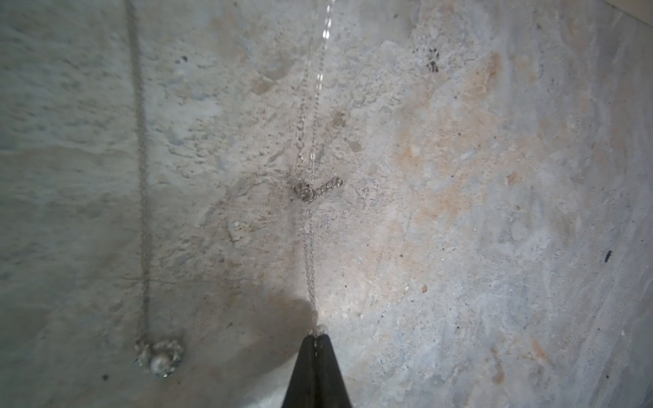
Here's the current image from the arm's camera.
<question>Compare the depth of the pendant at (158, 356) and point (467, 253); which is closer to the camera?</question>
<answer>The pendant at (158, 356) is the nearer one.</answer>
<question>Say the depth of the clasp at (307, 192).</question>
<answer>About 9.9 centimeters from the camera.</answer>
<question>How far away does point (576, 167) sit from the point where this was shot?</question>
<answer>16.8 centimeters.</answer>
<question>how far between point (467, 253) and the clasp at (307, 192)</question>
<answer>It comes to 10.6 centimeters.</answer>
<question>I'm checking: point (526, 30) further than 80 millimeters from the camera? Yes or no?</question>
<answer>Yes</answer>
